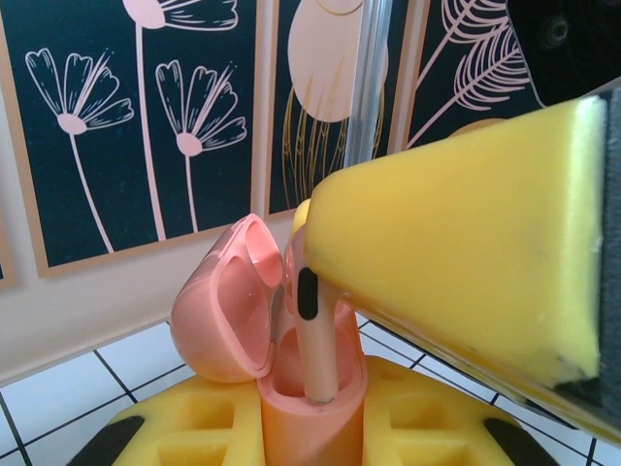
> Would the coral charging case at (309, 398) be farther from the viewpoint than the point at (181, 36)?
No.
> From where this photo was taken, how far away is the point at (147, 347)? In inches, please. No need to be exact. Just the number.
20
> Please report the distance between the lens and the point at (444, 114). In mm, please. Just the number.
691
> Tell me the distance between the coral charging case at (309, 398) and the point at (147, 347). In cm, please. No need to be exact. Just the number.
50
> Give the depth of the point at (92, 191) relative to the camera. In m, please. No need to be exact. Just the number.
0.46
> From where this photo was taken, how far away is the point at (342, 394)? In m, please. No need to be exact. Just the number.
0.07
